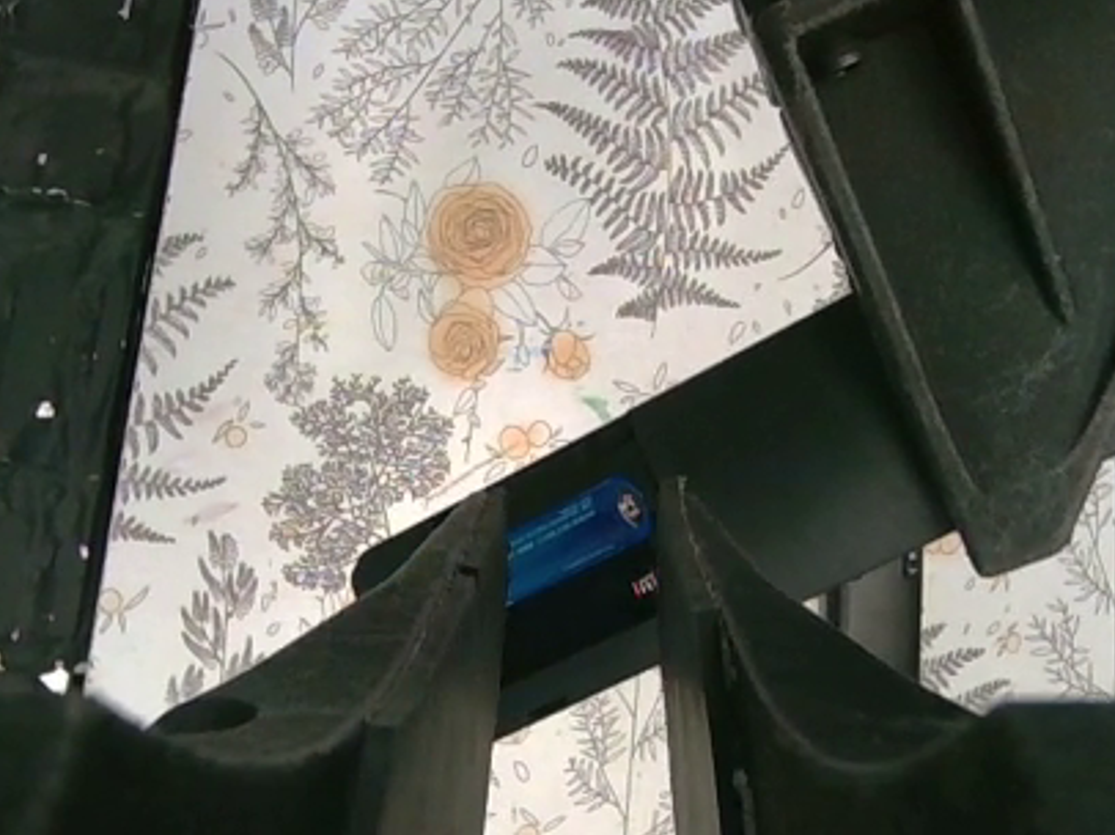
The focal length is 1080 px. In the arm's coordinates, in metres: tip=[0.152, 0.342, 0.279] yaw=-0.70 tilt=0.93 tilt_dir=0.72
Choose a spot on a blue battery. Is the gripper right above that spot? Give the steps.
Blue battery: at (580, 528)
Going straight down, the gripper lands at: (562, 504)
Gap right in the image: about 0.002 m
Gap up in the image: about -0.004 m
Image right, in the arm's axes = (cos(yaw), sin(yaw)) = (cos(-0.70), sin(-0.70)) = (0.765, -0.644)
Image up, in the arm's axes = (-sin(yaw), cos(yaw)) = (0.644, 0.765)
Move = gap right * image right + gap up * image up = 0.002 * (0.765, -0.644) + (-0.004) * (0.644, 0.765) = (-0.001, -0.004) m
Target = tip + move = (0.152, 0.342) + (-0.001, -0.004) = (0.151, 0.338) m
Distance to move = sqrt((-0.001)^2 + (-0.004)^2) = 0.004 m
Lined up (within 0.02 m)? 0.004 < 0.02, so yes
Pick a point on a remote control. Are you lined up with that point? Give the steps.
Remote control: at (811, 460)
Going straight down, the gripper lands at: (562, 504)
Gap right in the image: about 0.033 m
Gap up in the image: about 0.007 m
Image right, in the arm's axes = (cos(yaw), sin(yaw)) = (cos(-0.70), sin(-0.70)) = (0.765, -0.644)
Image up, in the arm's axes = (-sin(yaw), cos(yaw)) = (0.644, 0.765)
Move = gap right * image right + gap up * image up = 0.033 * (0.765, -0.644) + 0.007 * (0.644, 0.765) = (0.030, -0.016) m
Target = tip + move = (0.152, 0.342) + (0.030, -0.016) = (0.182, 0.326) m
Distance to move = sqrt(0.030^2 + (-0.016)^2) = 0.034 m
Lined up (within 0.02 m)? 0.034 >= 0.02, so no
